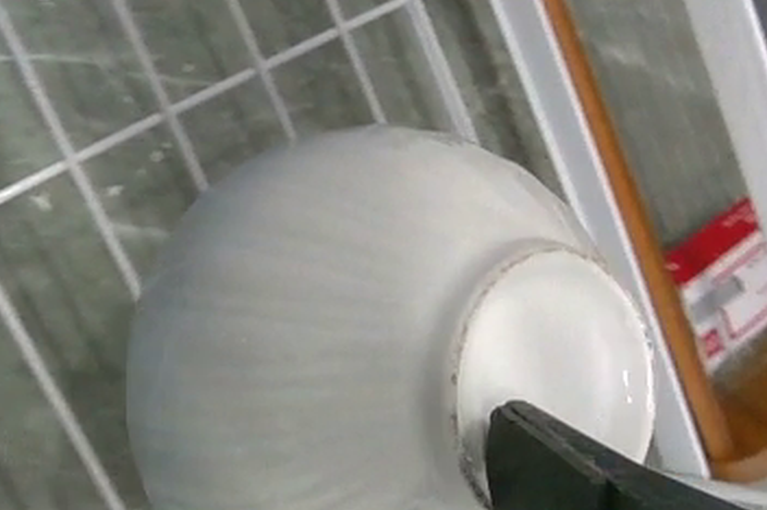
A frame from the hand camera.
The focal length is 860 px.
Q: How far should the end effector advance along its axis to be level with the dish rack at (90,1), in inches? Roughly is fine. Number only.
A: 5
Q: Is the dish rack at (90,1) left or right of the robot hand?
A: left
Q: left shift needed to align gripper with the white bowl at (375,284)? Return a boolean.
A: False
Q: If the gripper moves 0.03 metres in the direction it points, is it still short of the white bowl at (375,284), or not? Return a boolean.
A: False
